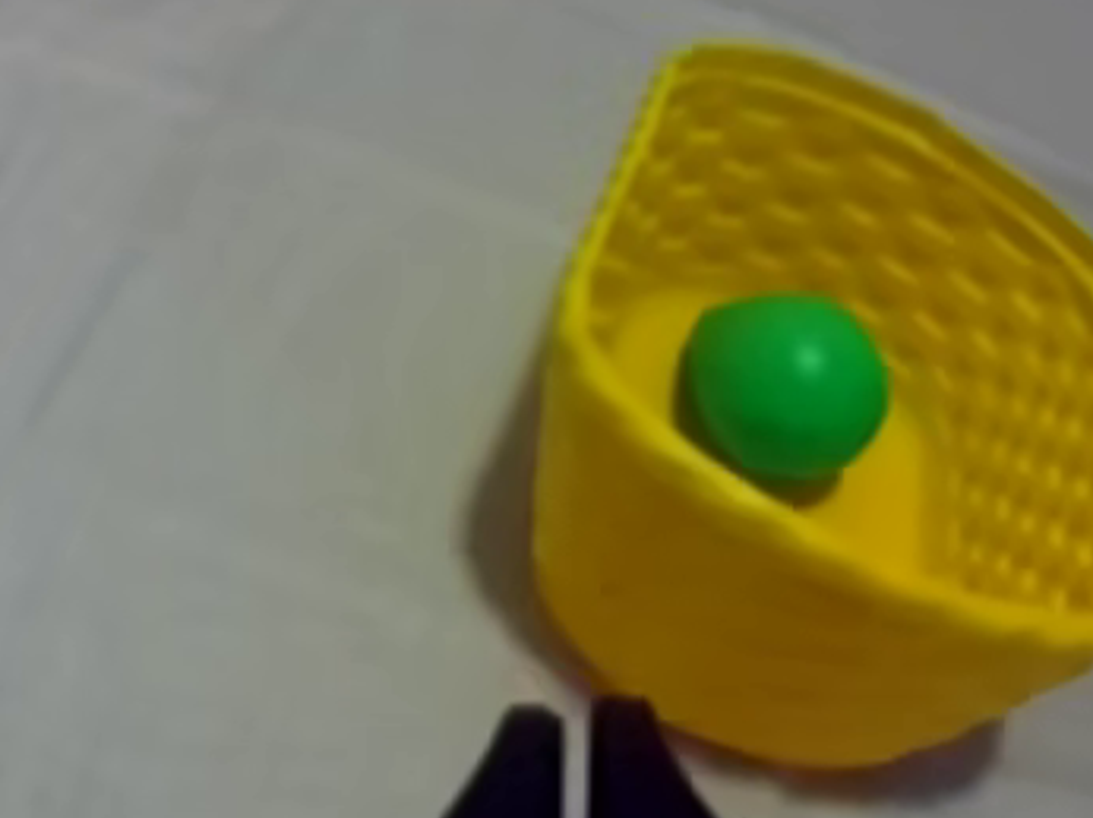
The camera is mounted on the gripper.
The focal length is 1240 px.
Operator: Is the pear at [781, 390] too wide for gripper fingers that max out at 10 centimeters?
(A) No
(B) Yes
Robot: A
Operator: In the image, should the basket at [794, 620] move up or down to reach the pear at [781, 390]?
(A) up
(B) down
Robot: A
